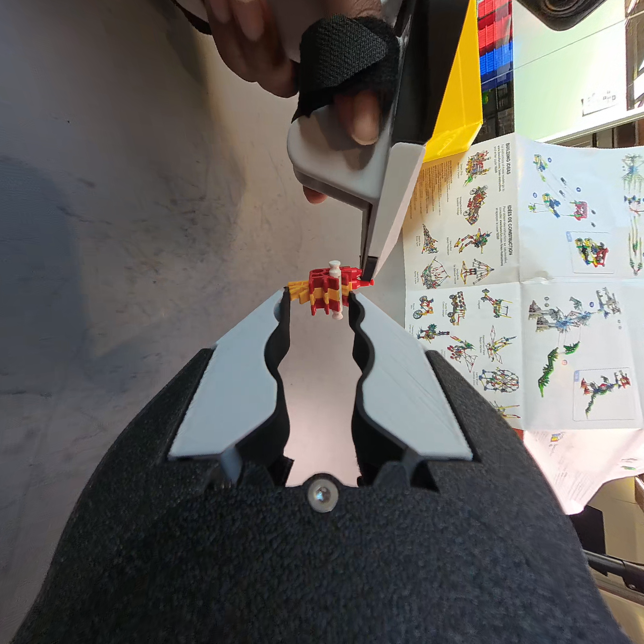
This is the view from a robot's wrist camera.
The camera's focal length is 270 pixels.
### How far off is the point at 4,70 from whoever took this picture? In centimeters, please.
around 8.8 centimeters

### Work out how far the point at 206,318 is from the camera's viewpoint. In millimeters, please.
around 145 millimeters

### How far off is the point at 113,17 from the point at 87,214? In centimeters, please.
around 8.6 centimeters

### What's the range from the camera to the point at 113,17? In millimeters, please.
around 113 millimeters

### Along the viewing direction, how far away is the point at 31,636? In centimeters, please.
around 3.9 centimeters

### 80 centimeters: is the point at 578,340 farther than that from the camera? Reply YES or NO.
NO

